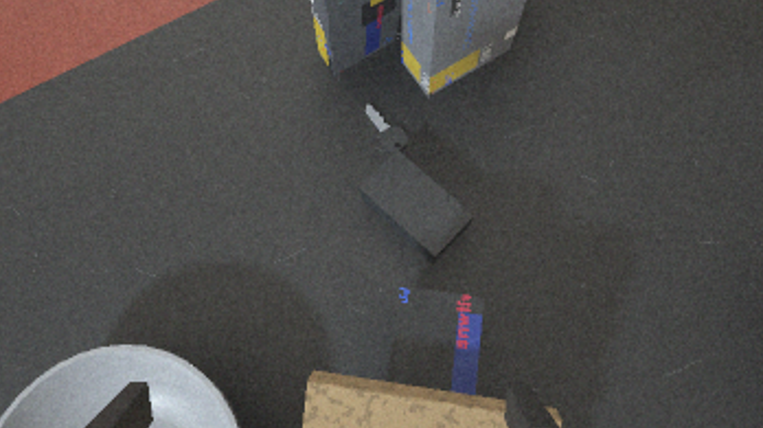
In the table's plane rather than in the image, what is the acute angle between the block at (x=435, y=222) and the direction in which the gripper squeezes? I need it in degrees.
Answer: 44
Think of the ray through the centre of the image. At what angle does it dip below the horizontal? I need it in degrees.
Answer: 73
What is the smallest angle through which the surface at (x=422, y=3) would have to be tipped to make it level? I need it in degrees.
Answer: 90
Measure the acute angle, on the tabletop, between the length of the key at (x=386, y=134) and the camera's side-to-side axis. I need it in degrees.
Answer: 56
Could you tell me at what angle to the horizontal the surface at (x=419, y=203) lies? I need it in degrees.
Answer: 0
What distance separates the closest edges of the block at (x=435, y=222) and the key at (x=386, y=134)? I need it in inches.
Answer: 0.3
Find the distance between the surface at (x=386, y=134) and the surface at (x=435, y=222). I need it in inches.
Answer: 3.1
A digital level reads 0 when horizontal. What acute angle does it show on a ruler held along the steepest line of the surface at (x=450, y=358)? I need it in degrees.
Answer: 0
